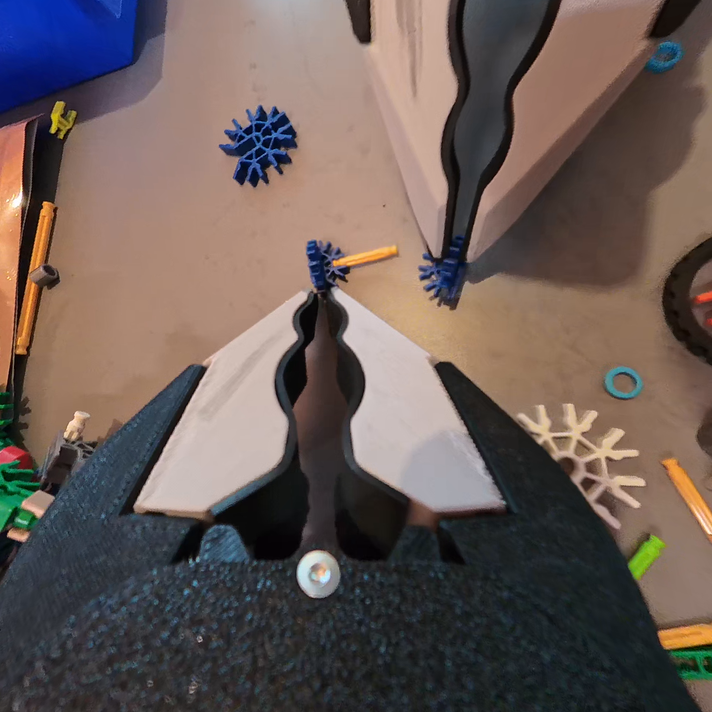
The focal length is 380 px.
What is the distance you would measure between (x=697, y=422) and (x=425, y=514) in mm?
103

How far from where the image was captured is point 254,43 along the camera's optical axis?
0.18m

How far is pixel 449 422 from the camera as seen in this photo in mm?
82

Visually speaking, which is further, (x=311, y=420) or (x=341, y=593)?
(x=311, y=420)

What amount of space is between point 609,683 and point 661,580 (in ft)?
0.31

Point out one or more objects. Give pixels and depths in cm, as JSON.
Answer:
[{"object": "larger blue snowflake connector", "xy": [259, 144], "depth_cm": 16.2}, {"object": "short yellow rod", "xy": [364, 257], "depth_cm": 14.7}, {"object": "small blue connector", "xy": [324, 268], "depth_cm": 15.2}]

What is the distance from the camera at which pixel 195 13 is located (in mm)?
192

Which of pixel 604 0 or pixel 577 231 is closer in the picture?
pixel 604 0

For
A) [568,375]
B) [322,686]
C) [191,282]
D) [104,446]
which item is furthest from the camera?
[191,282]

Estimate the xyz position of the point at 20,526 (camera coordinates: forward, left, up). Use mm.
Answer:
(93, 86, -43)

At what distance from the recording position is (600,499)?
0.12 m

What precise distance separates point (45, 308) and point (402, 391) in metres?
0.21

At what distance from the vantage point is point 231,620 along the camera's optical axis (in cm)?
4.8

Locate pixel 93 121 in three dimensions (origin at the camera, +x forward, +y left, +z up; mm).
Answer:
(200, 155, 138)

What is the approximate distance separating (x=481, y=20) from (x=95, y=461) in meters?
0.20

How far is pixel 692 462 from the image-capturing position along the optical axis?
0.12 meters

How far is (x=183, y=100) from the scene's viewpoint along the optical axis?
0.610 feet

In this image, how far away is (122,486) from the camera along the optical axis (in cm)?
6.5
